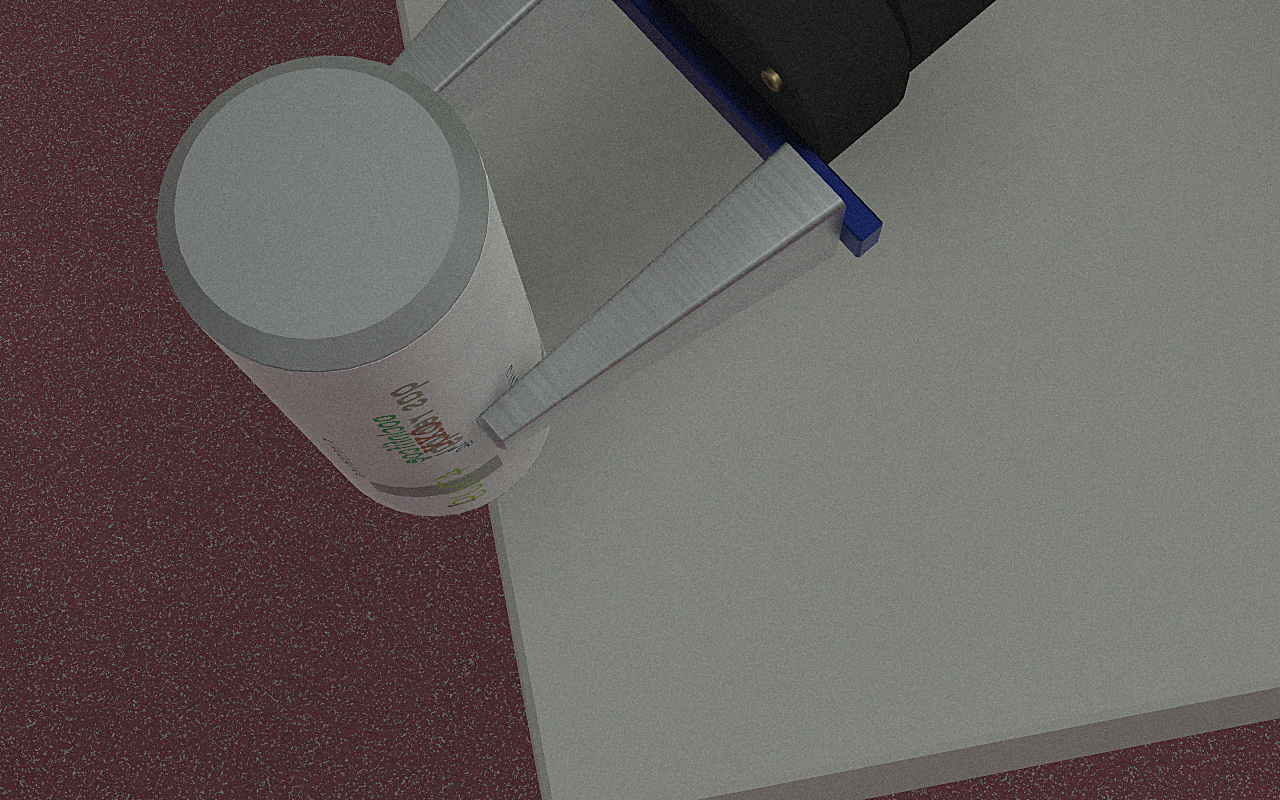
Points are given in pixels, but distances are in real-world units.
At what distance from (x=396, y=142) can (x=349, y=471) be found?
0.103 m

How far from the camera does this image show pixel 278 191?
28.5 cm

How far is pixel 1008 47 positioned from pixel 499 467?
0.329 meters

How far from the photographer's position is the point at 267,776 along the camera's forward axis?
1327 millimetres

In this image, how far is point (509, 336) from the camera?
32.8 cm

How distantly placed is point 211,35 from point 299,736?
0.724 m

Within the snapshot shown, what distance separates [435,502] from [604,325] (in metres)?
0.072

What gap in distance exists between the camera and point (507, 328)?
0.324 metres

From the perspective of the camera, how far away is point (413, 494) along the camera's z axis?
1.242 ft

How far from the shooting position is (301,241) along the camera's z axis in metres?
0.283

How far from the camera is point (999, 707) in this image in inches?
19.74

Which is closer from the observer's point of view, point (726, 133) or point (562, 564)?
point (562, 564)

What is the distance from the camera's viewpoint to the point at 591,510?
21.01 inches

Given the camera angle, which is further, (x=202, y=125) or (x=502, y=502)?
(x=502, y=502)

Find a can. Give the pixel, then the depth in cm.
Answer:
(356, 274), 28.1 cm

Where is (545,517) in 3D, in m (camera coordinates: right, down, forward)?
(-0.028, 0.034, 0.532)

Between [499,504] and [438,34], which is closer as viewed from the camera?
[438,34]

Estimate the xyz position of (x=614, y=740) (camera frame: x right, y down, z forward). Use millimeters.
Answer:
(-7, 93, 495)
